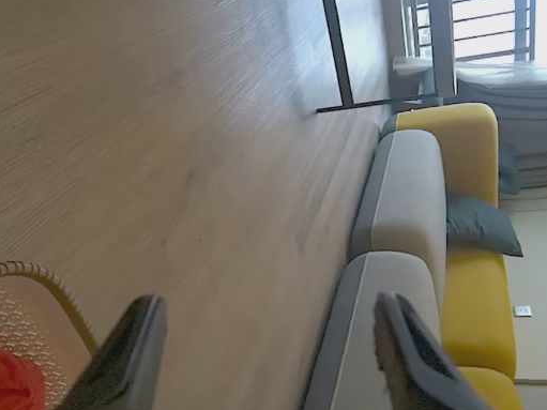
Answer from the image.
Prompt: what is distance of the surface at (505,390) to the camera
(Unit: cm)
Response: 196.1 centimetres

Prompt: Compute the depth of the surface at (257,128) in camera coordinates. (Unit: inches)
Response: 51.4 inches

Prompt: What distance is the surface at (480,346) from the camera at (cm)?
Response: 213.9 centimetres

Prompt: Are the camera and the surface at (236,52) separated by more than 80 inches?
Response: no

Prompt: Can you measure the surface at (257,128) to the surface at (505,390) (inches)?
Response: 57.3 inches

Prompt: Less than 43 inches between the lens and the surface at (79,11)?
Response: yes

